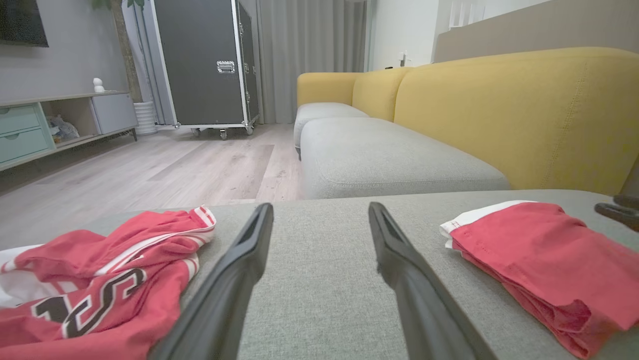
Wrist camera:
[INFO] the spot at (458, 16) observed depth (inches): 61.5
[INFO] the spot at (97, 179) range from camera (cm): 151.4
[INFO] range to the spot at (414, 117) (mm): 1334
